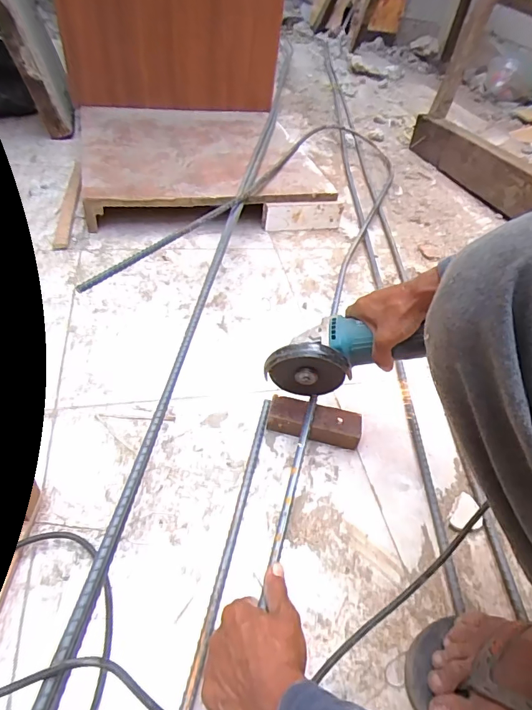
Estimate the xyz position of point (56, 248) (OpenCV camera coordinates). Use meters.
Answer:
(-0.415, -0.211, 0.852)

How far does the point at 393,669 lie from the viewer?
1.392 ft

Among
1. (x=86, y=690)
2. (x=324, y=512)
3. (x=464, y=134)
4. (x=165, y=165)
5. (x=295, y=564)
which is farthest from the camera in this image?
(x=464, y=134)

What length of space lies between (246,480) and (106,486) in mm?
169

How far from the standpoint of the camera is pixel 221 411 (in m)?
0.619

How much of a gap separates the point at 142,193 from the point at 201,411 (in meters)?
0.516

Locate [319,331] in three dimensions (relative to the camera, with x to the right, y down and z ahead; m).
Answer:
(0.069, -0.030, 0.562)

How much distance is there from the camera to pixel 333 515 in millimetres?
527

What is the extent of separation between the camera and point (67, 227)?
0.901 meters

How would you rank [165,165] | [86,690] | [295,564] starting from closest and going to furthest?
1. [86,690]
2. [295,564]
3. [165,165]

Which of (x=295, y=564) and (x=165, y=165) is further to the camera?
(x=165, y=165)

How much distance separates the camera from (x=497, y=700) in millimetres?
366

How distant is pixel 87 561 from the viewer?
1.495 ft

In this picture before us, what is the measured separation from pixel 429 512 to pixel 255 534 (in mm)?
222

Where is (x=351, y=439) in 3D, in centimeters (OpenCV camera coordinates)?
(11.4, 11.2, 57.3)

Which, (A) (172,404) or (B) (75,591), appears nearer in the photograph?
(B) (75,591)

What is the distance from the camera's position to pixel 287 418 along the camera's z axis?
58.0 centimetres

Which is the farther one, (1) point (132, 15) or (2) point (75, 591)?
(1) point (132, 15)

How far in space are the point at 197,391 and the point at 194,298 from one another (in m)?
0.221

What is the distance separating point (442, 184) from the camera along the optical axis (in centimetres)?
132.0

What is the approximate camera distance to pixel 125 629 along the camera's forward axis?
0.411 m

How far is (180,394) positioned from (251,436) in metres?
0.128

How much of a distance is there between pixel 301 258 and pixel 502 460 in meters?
0.739
